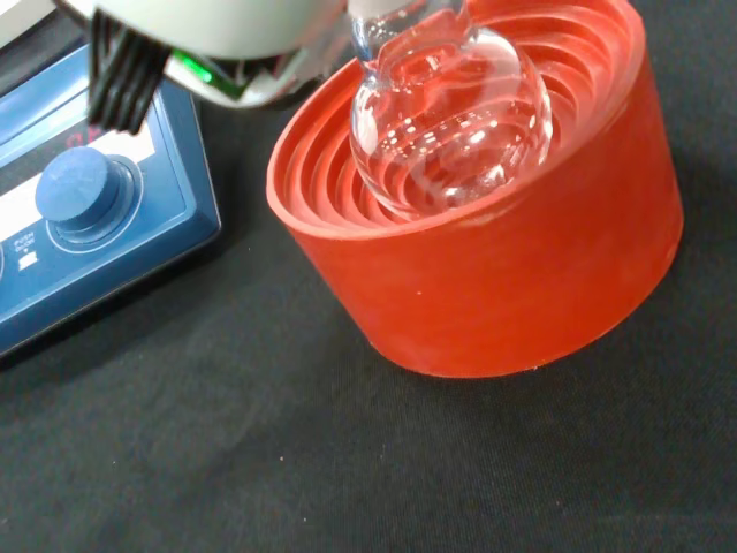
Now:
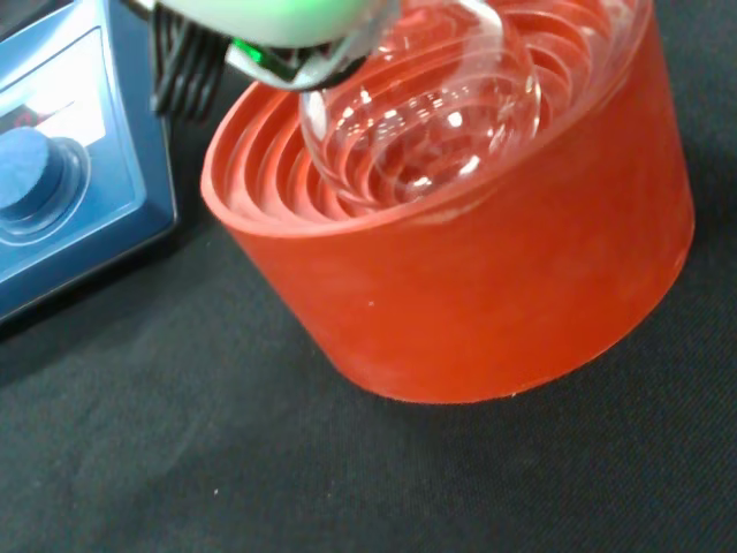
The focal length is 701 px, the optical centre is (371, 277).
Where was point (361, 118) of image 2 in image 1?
[399, 136]
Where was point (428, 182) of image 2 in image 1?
[458, 191]
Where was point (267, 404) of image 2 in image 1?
[319, 385]
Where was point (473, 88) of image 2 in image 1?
[495, 111]
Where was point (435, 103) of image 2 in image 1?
[463, 124]
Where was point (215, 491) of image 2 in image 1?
[281, 458]
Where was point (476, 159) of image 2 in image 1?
[498, 170]
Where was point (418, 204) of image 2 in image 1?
[462, 210]
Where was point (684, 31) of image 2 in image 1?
[671, 53]
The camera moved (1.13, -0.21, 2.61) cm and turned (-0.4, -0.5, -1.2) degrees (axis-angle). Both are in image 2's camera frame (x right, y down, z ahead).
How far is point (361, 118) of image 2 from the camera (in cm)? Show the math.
In image 1: (399, 136)
Lens distortion: small
With the camera's turn undone = (399, 136) rotated by (0.4, 0.5, 1.2) degrees = (408, 132)
Disparity in x = 408 - 361 = 47 px
Pixels from centre = 408 - 371 = 37 px
Depth = (focal length × move right - pixels from centre × move ahead) / disparity = (701 × 1.13 - 37 × 2.61) / 47 = (792.13 - 96.57) / 47 = 695.56 / 47 = 14.8 cm
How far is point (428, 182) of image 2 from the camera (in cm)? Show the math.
In image 1: (458, 191)
Lens distortion: small
With the camera's turn undone = (458, 191) rotated by (0.4, 0.5, 1.2) degrees = (466, 188)
Disparity in x = 466 - 428 = 38 px
Pixels from centre = 466 - 371 = 95 px
Depth = (focal length × move right - pixels from centre × move ahead) / disparity = (701 × 1.13 - 95 × 2.61) / 38 = (792.13 - 247.95) / 38 = 544.18 / 38 = 14.3 cm
